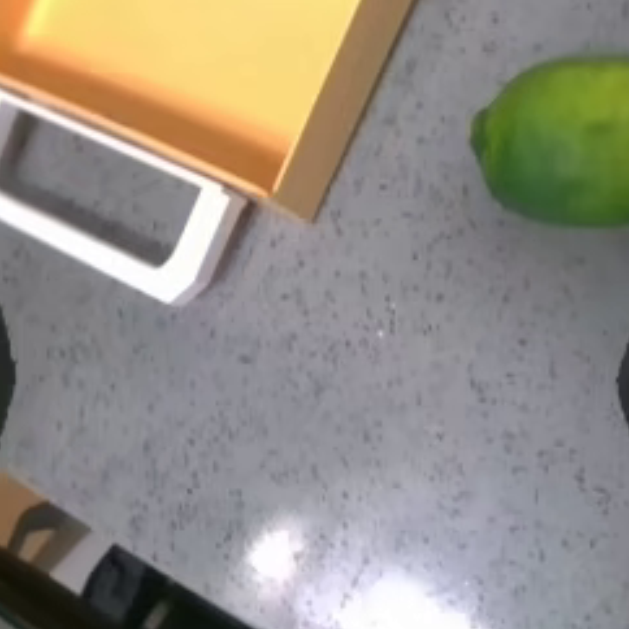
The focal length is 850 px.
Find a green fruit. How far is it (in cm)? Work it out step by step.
Position in the image: (596, 136)
Endpoints: (595, 58), (595, 224)
Size in the image = 224 − 58 = 166 px
Actual size ≈ 5.8 cm
Distance = focal length × actual size ÷ size in the image = 850 × 5.8 ÷ 166 = 29.7 cm
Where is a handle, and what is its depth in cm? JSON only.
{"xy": [172, 282], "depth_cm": 37.0}
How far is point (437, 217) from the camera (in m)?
0.367
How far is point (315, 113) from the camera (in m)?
0.333
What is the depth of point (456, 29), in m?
0.367
